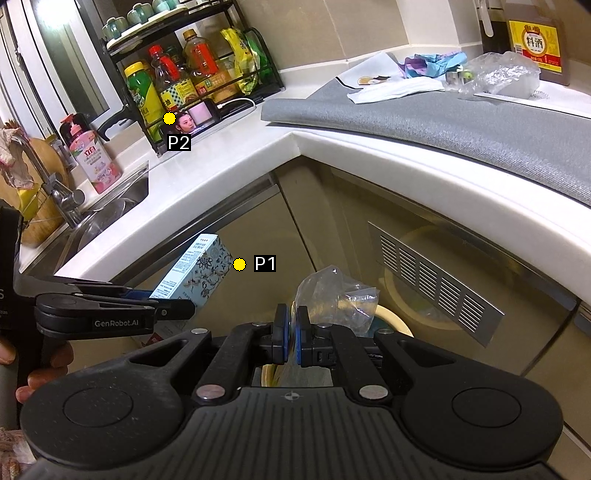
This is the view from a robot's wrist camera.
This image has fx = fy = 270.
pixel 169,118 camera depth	620 mm.
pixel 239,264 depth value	417 mm.
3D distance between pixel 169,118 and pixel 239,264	482 mm.
